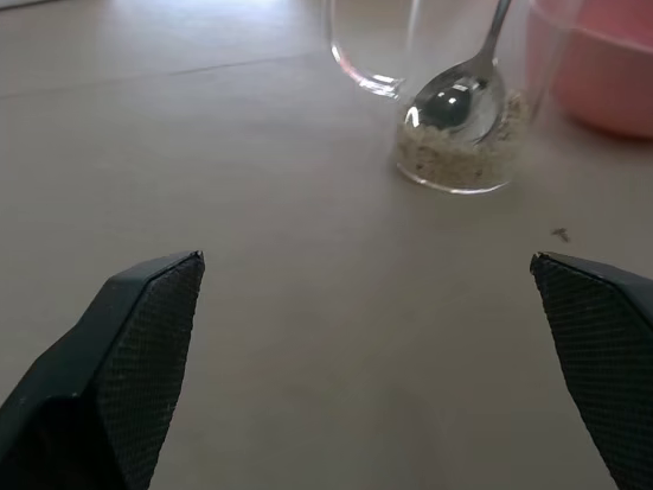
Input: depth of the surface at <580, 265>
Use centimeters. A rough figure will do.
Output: 9
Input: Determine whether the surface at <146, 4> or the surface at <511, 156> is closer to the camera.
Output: surface at <511, 156>
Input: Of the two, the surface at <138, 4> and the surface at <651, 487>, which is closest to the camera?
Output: surface at <651, 487>
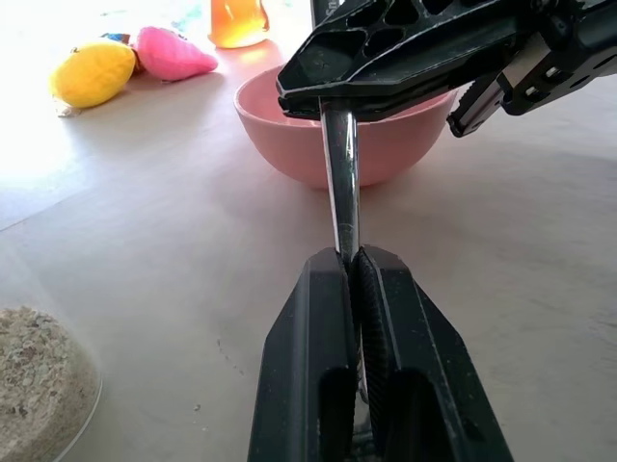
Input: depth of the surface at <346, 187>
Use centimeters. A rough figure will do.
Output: 10
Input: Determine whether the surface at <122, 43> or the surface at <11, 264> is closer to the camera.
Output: surface at <11, 264>
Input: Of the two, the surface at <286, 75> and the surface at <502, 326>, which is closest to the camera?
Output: surface at <286, 75>
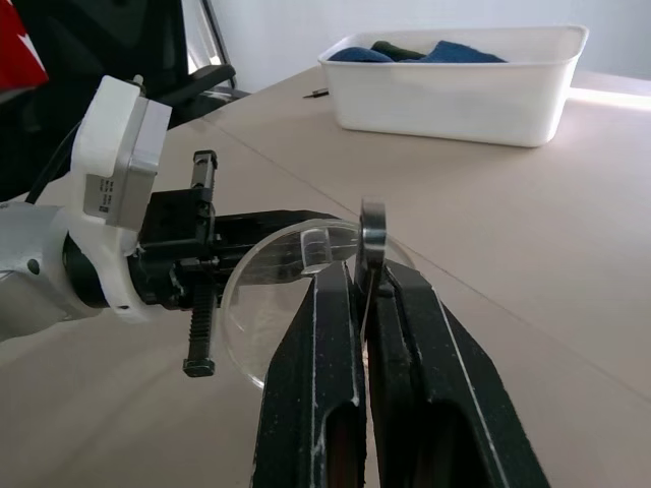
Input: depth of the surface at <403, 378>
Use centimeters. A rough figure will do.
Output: 6
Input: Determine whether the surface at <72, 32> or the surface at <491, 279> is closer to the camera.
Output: surface at <491, 279>
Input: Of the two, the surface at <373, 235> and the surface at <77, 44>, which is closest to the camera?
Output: surface at <373, 235>
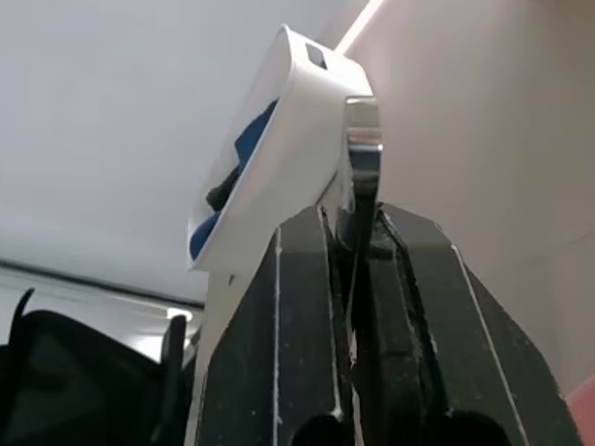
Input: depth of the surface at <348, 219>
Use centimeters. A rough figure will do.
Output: 7
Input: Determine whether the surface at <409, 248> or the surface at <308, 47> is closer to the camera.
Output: surface at <409, 248>
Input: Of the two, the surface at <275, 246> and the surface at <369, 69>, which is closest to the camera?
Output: surface at <275, 246>
